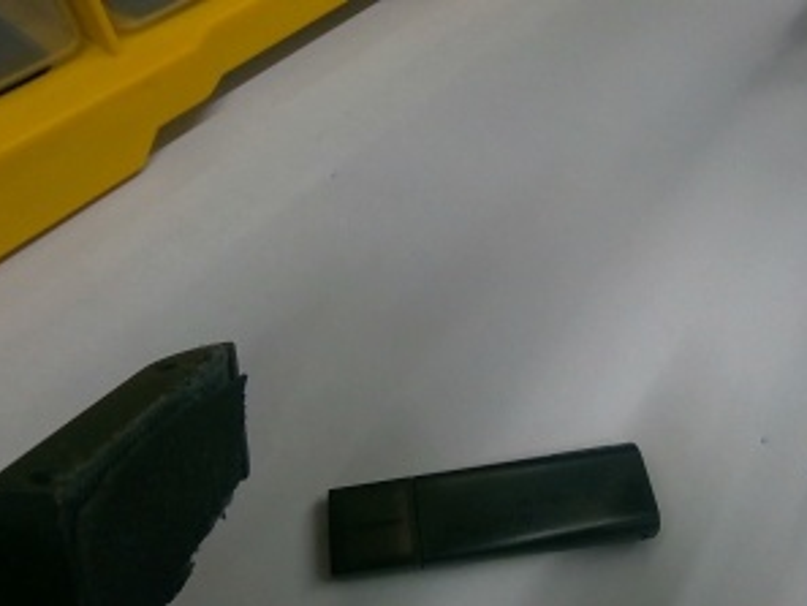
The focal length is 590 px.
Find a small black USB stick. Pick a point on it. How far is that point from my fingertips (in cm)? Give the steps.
Where the fingertips would meet: at (531, 360), depth: about 11.2 cm
Small black USB stick: at (493, 506), depth: about 11.0 cm
Forward = object depth - fingertip depth = 11.0 - 11.2 = -0.2 cm
Right of the fingertips: about -0.7 cm
Down from the fingertips: about 2.7 cm
Distance = sqrt(forward^2 + right^2 + down^2) = sqrt((-0.2)^2 + (-0.7)^2 + 2.7^2) = 2.8 cm
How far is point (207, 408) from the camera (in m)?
0.075
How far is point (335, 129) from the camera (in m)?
0.174
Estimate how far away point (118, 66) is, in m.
0.140
